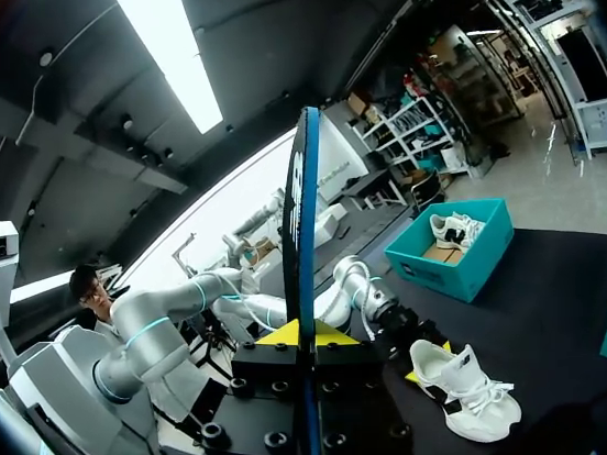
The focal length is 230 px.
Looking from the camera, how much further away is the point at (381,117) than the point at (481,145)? about 4.6 ft
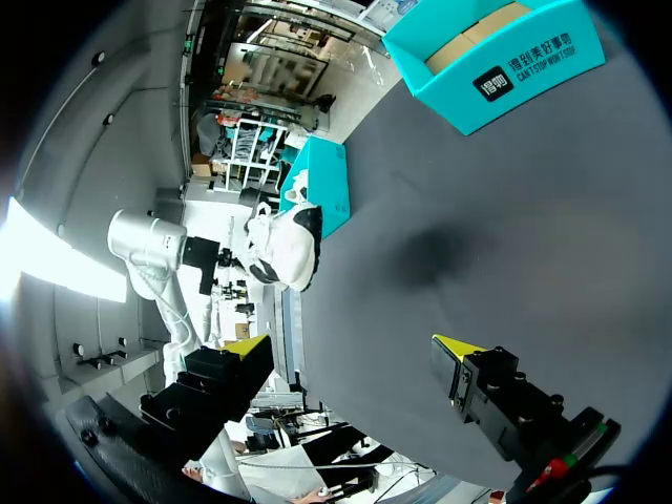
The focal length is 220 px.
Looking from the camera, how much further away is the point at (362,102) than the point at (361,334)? about 5.3 ft
